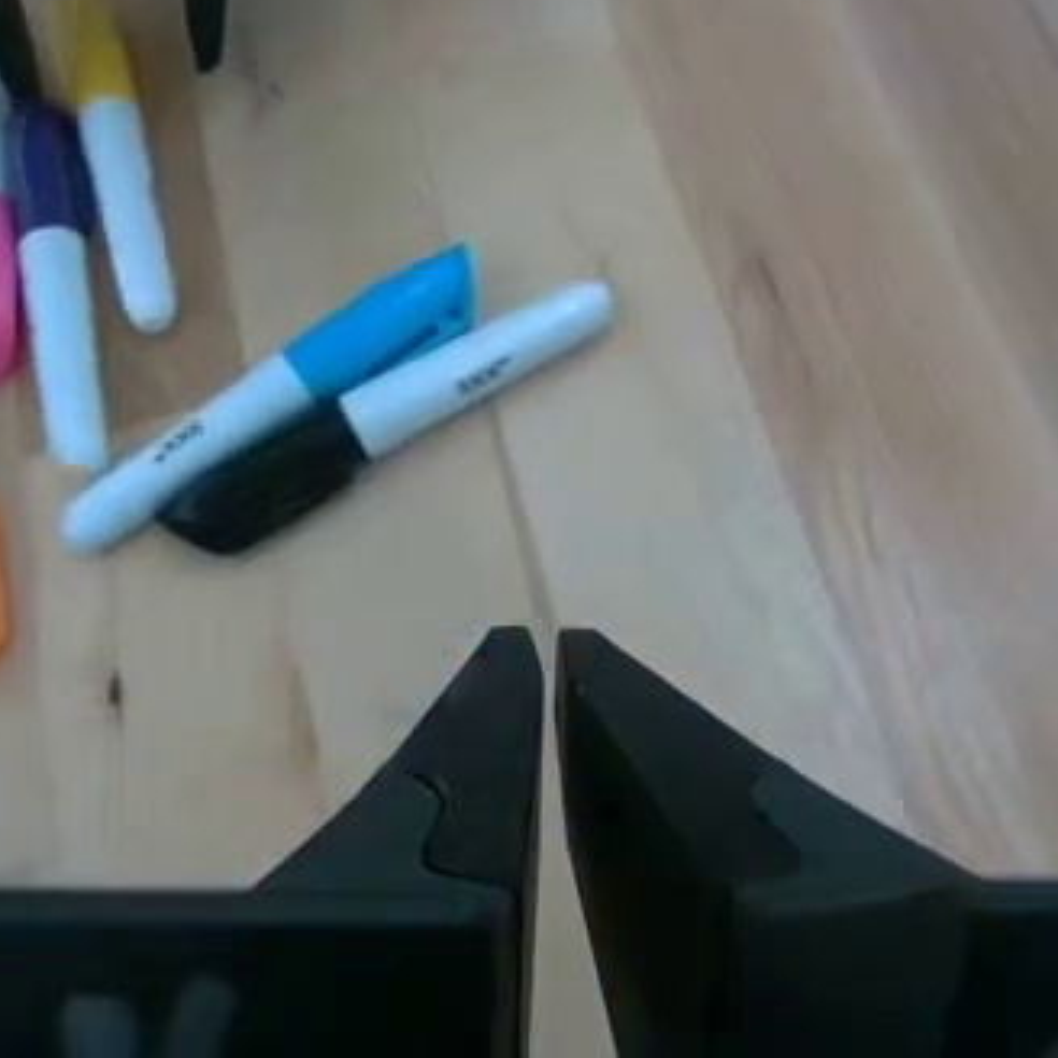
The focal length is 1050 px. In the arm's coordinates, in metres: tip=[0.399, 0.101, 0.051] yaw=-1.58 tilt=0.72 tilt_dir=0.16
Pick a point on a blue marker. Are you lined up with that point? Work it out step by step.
Blue marker: pixel (414, 311)
Where the gripper would land, going straight down: (566, 731)
Error right in the picture ≈ -0.024 m
Error up in the picture ≈ 0.073 m
Picture right, in the arm's axes = (cos(yaw), sin(yaw)) = (cos(-1.58), sin(-1.58)) = (-0.009, -1.000)
Picture up, in the arm's axes = (-sin(yaw), cos(yaw)) = (1.000, -0.009)
Move = error right × picture right + error up × picture up = -0.024 × (-0.009, -1.000) + 0.073 × (1.000, -0.009) = (0.073, 0.023) m
Goal = tip + move = (0.399, 0.101) + (0.073, 0.023) = (0.472, 0.124) m
Distance to move = √(0.073² + 0.023²) = 0.077 m
Lined up (within 0.02 m)? 0.077 ≥ 0.02, so no
